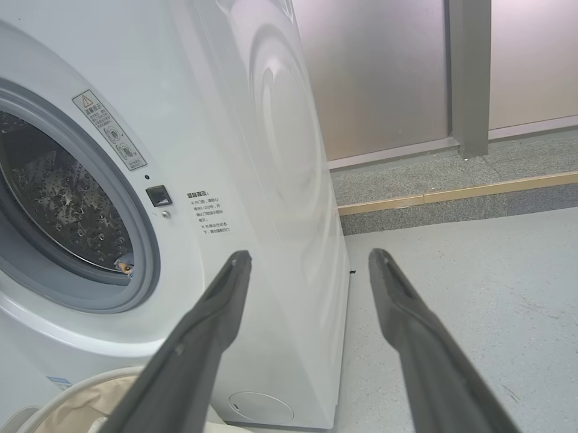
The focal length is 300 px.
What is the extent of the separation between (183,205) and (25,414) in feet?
1.726

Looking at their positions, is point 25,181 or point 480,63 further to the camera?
point 480,63

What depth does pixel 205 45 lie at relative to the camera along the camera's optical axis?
25.0cm

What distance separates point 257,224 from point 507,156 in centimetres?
104.7

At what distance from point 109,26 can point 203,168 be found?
0.418 ft

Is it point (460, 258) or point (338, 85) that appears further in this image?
point (338, 85)

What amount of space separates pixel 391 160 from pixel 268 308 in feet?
3.081

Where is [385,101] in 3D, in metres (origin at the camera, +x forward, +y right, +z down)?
(1.048, 0.348, -0.418)

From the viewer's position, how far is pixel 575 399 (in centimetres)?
42.2

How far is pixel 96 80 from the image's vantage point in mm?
254

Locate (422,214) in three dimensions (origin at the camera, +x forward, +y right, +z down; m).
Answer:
(0.922, 0.429, -0.007)

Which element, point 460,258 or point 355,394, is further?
point 460,258

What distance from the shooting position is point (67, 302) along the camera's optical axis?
1.548 ft

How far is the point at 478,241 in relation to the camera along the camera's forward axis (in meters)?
0.809

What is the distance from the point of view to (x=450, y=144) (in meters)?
1.052

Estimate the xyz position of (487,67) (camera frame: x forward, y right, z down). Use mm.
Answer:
(881, 631, -476)

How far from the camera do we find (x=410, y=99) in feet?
3.374

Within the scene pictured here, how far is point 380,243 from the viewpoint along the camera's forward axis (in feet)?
3.022

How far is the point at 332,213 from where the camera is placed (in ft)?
2.205

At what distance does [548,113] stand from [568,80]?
11.6cm

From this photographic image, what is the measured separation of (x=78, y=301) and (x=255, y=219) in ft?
1.164

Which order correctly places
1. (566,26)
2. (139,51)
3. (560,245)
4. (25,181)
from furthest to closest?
(566,26) → (560,245) → (25,181) → (139,51)

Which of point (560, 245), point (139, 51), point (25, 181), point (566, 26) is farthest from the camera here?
point (566, 26)
